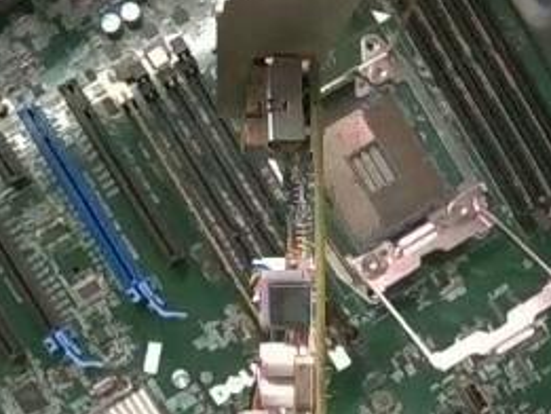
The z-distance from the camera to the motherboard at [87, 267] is 14.3 inches.
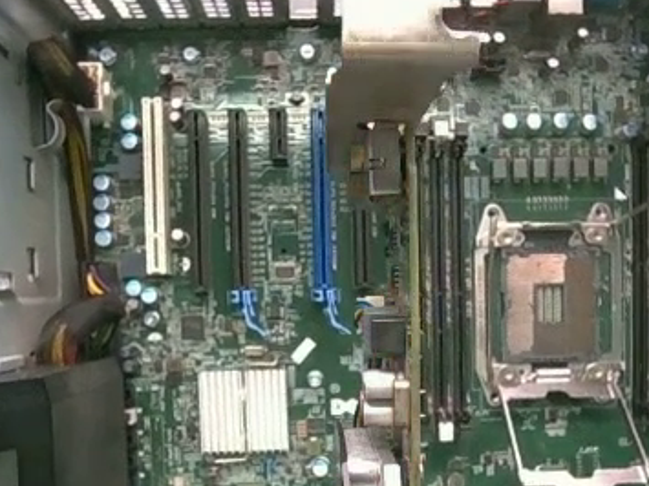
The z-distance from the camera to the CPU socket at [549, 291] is 14.4 inches.
